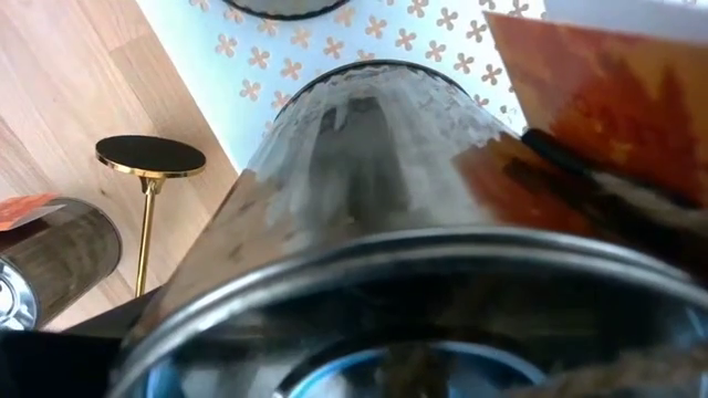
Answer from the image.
(1) A list of the two items meant to run from left to right was accidentally written right to left. Which item heads that mistaken list, the gold candlestick near (x=153, y=158) or the orange tag near (x=23, y=209)?
Solution: the gold candlestick
(2) Horizontally speaking, is the gold candlestick near (x=153, y=158) between the orange tag near (x=23, y=209) and the right edge of the image?
Solution: yes
